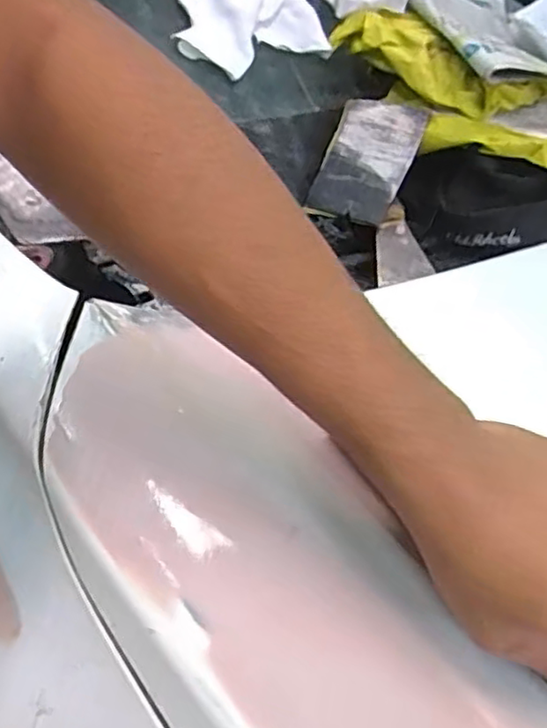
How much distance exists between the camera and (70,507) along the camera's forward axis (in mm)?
353

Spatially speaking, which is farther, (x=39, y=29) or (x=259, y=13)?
(x=259, y=13)

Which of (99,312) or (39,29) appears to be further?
(99,312)

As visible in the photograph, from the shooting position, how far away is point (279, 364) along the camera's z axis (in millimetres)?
273

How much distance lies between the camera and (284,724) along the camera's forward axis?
1.029 ft

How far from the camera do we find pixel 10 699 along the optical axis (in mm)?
370

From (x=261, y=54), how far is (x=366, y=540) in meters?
0.444

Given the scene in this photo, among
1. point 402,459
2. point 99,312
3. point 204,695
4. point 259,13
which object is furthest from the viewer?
point 259,13

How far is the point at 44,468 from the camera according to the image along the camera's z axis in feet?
1.193

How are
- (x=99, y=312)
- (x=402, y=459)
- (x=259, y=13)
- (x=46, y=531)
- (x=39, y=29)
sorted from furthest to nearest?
(x=259, y=13) > (x=99, y=312) > (x=46, y=531) > (x=402, y=459) > (x=39, y=29)

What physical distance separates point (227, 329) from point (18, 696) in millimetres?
251

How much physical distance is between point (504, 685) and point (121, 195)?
11.32 inches

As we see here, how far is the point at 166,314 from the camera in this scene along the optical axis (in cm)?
42.7

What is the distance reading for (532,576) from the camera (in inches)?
10.85

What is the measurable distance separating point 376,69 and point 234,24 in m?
0.137

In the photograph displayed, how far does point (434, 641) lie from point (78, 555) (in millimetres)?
184

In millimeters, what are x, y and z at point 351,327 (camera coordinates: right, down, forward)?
(31, -15, 270)

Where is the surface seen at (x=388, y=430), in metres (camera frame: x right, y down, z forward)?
(0.046, 0.026, 0.272)

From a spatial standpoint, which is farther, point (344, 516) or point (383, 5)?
point (383, 5)

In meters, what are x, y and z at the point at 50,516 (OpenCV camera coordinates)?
(-0.123, 0.084, 0.362)

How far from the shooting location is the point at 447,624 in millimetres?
345

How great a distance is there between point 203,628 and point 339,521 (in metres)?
0.090

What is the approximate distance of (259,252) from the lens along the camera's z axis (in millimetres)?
249
